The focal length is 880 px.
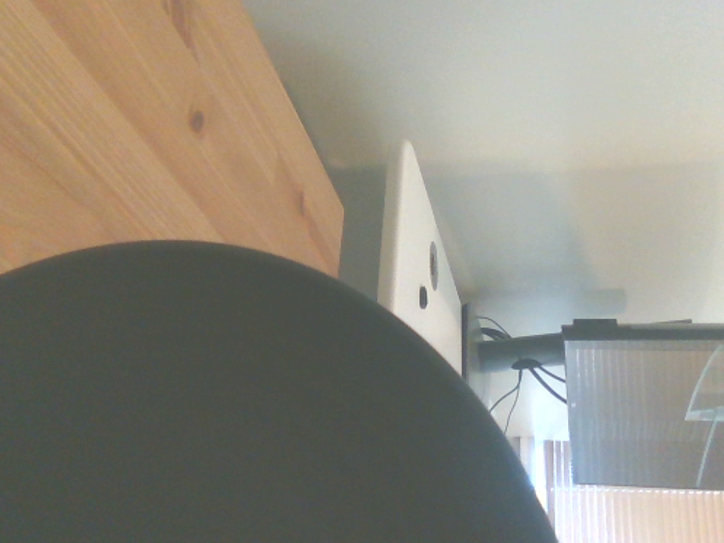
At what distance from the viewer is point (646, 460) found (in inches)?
73.00

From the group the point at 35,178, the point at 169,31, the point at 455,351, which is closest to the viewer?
the point at 35,178

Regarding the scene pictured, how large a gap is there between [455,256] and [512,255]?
0.335 ft

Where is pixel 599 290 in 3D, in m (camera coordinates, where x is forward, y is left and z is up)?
(1.685, -0.456, -0.036)

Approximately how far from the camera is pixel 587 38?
3.430ft

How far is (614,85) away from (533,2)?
0.191 metres

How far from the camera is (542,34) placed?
1.043 metres

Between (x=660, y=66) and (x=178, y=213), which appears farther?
(x=660, y=66)

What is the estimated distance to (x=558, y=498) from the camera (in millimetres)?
2578

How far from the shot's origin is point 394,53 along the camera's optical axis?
109.3 centimetres

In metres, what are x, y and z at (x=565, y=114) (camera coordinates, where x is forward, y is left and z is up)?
(1.183, -0.275, 0.213)

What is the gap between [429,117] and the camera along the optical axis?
1210 mm

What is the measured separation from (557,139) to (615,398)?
531 millimetres

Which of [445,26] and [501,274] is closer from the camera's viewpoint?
[445,26]

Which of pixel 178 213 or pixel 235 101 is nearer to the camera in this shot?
pixel 178 213

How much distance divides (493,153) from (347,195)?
0.263 meters

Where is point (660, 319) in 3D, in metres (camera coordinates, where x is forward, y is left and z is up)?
(1.791, -0.609, -0.098)

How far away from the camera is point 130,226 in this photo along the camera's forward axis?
44.4 centimetres

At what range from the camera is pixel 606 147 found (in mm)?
1248

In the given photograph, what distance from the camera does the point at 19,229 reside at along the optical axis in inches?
14.10

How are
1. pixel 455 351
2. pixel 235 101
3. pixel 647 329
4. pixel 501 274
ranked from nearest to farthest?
pixel 235 101, pixel 647 329, pixel 455 351, pixel 501 274

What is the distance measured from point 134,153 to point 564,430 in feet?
7.458

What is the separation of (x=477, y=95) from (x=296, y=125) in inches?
19.89
